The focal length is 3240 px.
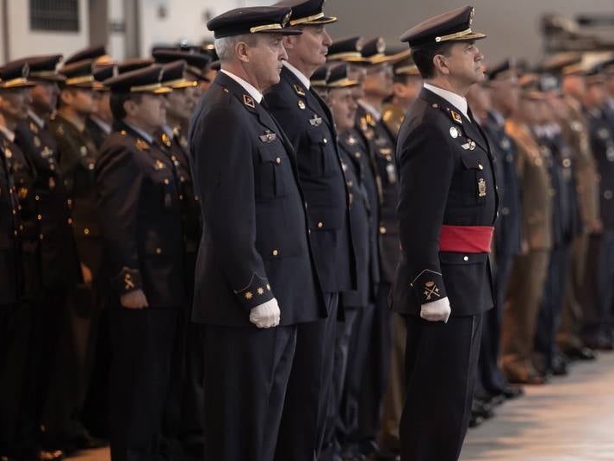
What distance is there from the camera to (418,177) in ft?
35.2

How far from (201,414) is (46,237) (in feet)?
3.64

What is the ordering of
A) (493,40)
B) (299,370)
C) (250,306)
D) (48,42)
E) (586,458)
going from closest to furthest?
(250,306) < (299,370) < (586,458) < (48,42) < (493,40)

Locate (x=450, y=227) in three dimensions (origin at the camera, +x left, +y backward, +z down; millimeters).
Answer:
(-479, -10806, -11)

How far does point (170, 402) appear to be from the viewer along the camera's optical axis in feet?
49.5

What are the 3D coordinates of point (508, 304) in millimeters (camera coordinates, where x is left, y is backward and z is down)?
(-1255, -20173, 461)

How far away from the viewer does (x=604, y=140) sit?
2302cm

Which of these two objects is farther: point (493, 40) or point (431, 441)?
point (493, 40)

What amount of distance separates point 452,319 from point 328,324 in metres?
1.09

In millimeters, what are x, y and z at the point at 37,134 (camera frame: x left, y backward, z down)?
(1297, -15659, -460)

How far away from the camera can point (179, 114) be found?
16146 mm

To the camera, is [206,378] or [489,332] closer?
[206,378]

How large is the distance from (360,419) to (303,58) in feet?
11.5

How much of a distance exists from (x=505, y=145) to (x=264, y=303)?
8.84 meters

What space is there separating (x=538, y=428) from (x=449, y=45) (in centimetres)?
619

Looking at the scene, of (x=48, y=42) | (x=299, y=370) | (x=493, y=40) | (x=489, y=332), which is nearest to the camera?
(x=299, y=370)

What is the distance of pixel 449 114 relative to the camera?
10.9 meters

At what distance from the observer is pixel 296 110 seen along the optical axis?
11677mm

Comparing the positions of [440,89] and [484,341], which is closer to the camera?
[440,89]

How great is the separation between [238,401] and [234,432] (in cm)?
10

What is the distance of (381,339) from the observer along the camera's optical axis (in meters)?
15.1

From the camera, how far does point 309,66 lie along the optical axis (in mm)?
11842

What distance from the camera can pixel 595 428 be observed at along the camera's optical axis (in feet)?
55.1
